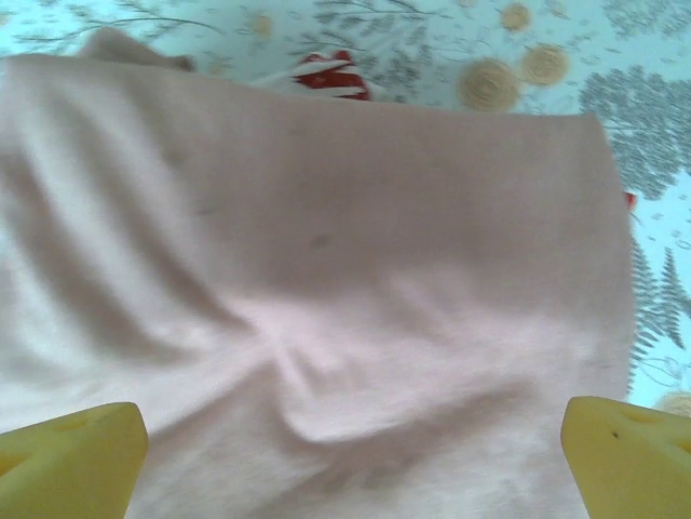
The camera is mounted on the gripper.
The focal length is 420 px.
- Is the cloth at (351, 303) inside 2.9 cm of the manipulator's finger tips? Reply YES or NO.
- NO
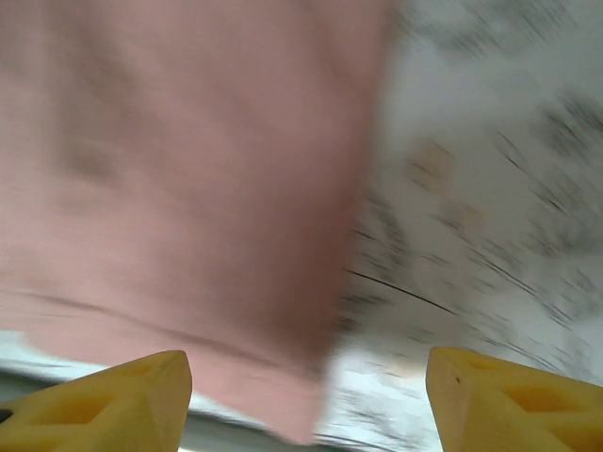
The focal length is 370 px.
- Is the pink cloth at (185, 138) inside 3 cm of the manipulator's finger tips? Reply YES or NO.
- NO
